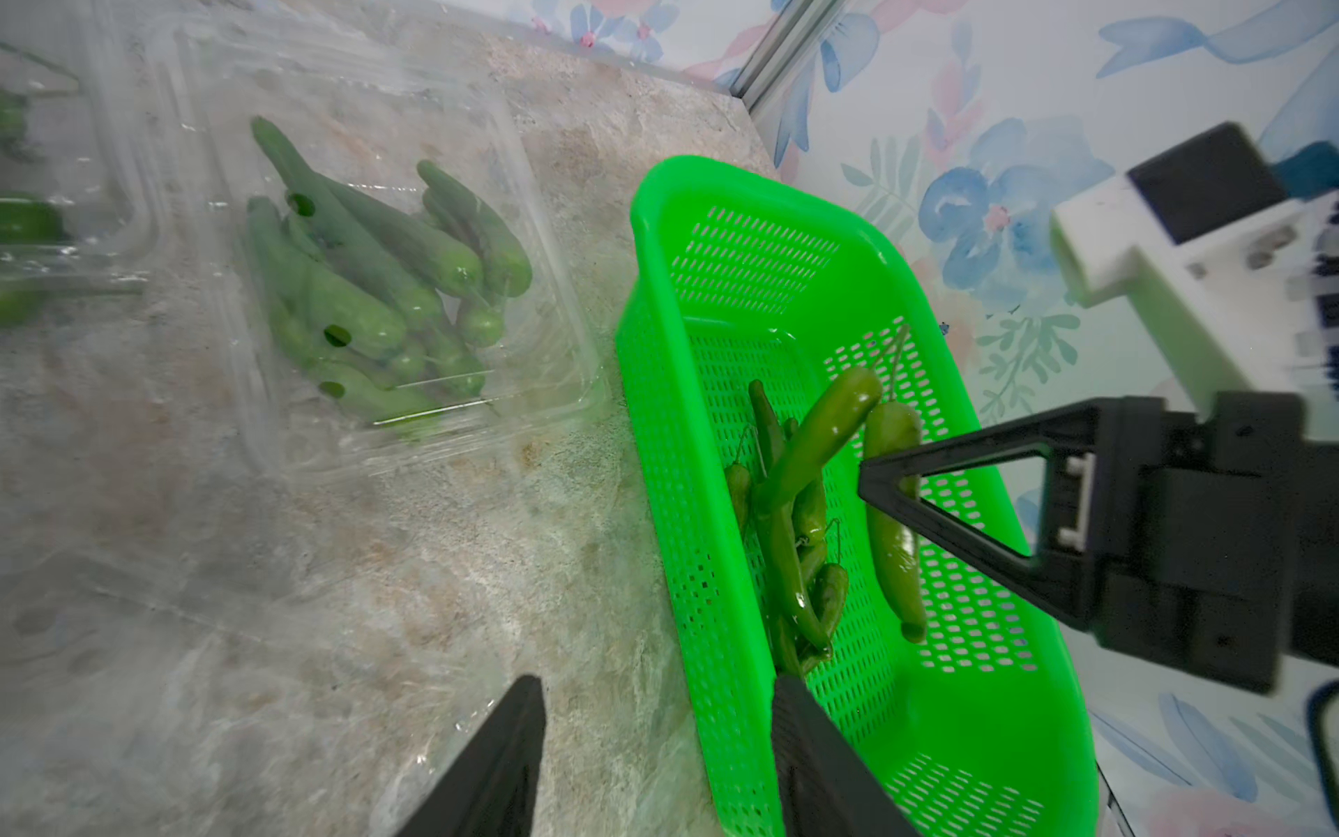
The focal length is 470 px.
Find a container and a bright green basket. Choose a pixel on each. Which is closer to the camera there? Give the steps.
Container: pixel (369, 114), depth ≈ 26.3 cm
Bright green basket: pixel (774, 291), depth ≈ 36.8 cm
Compare the depths: 26.3 < 36.8
Closer: container
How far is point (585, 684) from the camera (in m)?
0.227
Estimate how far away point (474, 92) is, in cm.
31.1
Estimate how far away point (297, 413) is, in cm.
19.9
